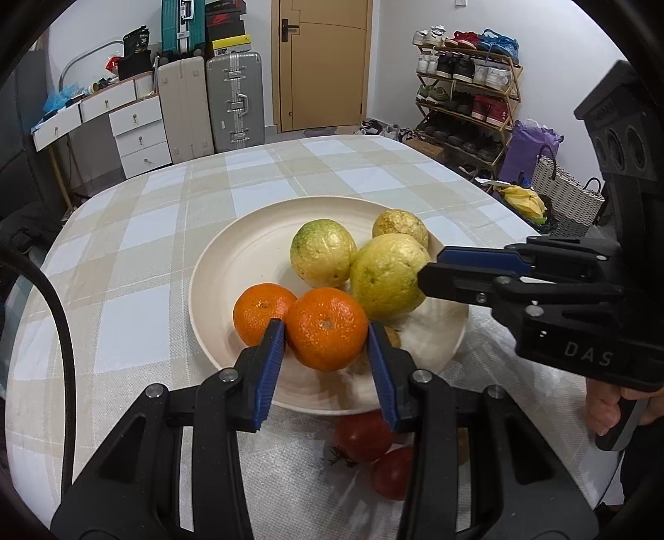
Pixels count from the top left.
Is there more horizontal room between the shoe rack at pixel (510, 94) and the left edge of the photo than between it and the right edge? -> yes
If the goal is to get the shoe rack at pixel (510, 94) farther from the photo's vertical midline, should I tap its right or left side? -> left
